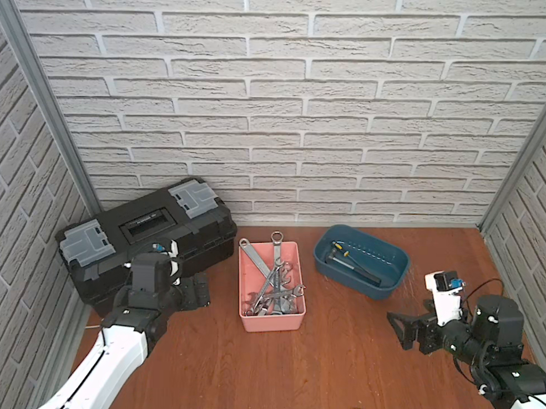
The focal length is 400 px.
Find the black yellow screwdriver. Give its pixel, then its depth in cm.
(336, 243), 115.7 cm
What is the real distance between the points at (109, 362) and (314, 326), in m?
0.593
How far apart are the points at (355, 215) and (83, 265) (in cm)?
78.4
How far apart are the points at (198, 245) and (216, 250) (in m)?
0.050
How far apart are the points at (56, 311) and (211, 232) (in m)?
0.447
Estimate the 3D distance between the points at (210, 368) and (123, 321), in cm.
38.5
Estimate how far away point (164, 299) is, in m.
0.706
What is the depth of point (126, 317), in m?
0.608
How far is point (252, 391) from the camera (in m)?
0.907
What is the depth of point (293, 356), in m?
0.959
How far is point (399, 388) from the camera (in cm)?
91.3
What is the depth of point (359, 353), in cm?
96.6
